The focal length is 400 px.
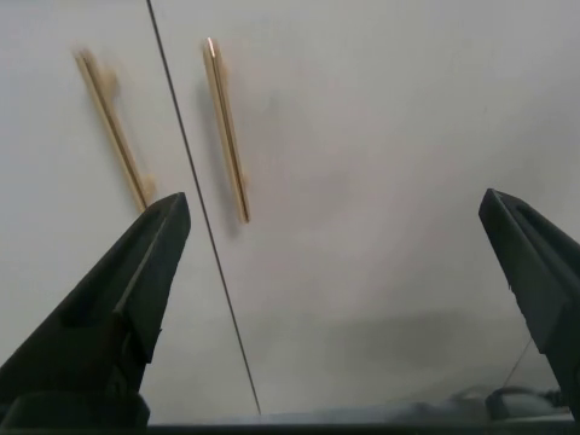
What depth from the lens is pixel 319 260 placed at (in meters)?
0.398

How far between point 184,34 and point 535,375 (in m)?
0.751

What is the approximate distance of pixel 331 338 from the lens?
50.9 centimetres

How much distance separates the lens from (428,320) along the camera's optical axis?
49.8 cm

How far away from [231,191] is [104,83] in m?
0.119

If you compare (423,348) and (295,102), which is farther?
(423,348)

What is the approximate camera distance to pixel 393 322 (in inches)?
19.36

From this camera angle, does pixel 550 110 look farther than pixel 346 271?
No

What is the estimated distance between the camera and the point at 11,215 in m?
0.330

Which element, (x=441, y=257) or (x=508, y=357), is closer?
(x=441, y=257)

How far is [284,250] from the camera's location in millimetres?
384

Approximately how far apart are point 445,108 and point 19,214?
1.141ft

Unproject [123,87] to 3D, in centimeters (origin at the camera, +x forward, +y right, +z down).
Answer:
(26.4, -10.8, -8.5)

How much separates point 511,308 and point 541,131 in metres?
0.275

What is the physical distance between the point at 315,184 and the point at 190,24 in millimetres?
150

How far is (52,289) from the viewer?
398 mm

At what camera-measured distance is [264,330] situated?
0.482 metres

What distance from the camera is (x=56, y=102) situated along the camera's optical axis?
0.268 m

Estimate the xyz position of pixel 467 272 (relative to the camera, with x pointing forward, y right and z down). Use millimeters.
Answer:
(431, 199, 62)

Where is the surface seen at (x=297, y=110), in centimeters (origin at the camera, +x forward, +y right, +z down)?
(28.3, 0.6, -7.7)

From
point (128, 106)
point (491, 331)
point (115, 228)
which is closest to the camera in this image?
point (128, 106)

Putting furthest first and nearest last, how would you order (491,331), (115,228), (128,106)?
(491,331), (115,228), (128,106)

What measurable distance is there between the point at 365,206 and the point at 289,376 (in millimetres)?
343
